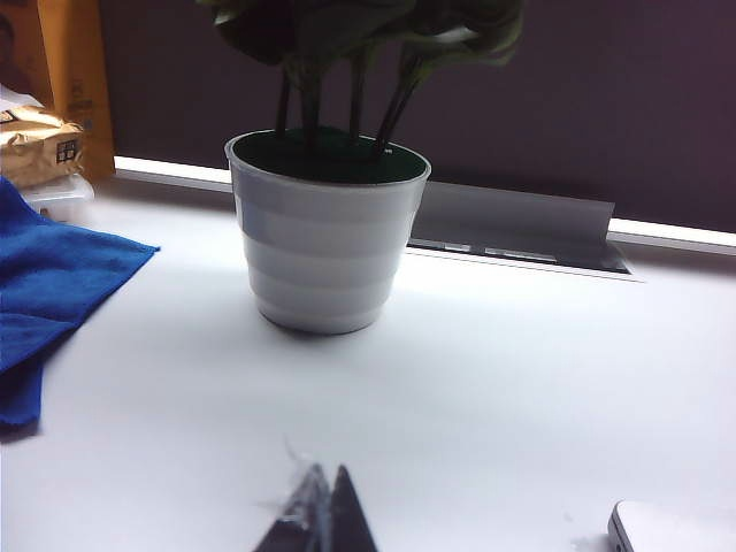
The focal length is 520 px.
From the camera's viewpoint, the closer of the spot at 43,299 and the spot at 610,491 is the spot at 610,491.
From the viewpoint of this photo, the spot at 50,230 is 0.481 m away.
The image puts the spot at 163,168 at a depth of 0.710 m.
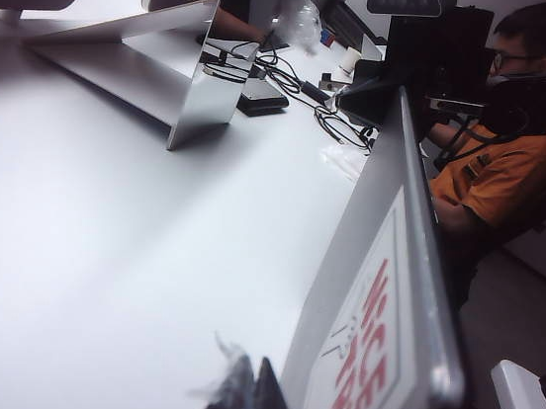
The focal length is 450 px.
From the camera's viewpoint, the closer of the spot at 297,100 and the spot at 58,263 is the spot at 58,263.
From the viewpoint of this photo, the spot at 254,229 is 0.505 m away.
The image puts the spot at 244,243 at a depth of 0.474 m.
